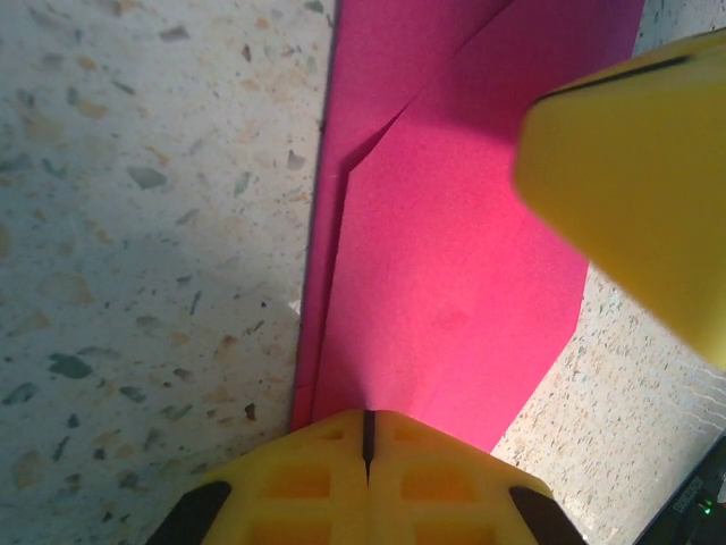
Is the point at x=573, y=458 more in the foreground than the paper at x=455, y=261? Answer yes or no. no
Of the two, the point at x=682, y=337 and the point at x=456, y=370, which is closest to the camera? The point at x=682, y=337, by the look of it.
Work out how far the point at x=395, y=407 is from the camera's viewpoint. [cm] About 9.8 cm from the camera.
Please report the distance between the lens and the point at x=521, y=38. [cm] Its depth is about 8.8 cm.
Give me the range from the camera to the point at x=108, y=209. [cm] About 5.5 cm.
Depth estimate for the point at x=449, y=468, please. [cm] It's roughly 6.9 cm from the lens.
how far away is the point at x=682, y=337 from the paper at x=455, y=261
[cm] Approximately 4.7 cm.
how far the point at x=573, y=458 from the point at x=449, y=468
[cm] It comes to 14.0 cm.
